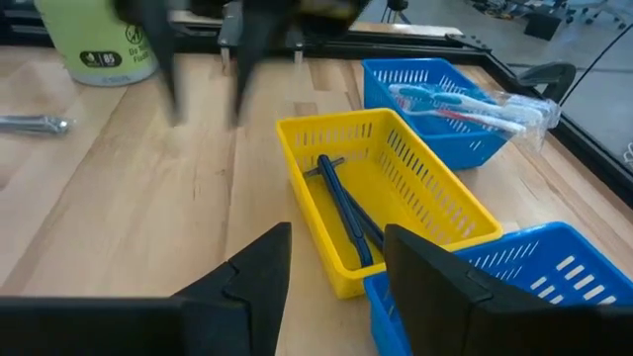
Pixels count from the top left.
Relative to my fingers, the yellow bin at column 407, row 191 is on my right.
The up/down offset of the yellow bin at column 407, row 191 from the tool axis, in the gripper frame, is 5 centimetres down.
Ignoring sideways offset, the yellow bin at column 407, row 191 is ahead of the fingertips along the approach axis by 16 centimetres.
